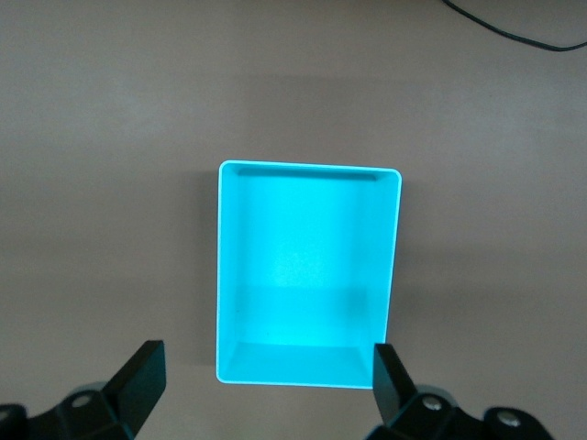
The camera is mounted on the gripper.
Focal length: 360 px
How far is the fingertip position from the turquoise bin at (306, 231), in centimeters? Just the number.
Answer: 37.7
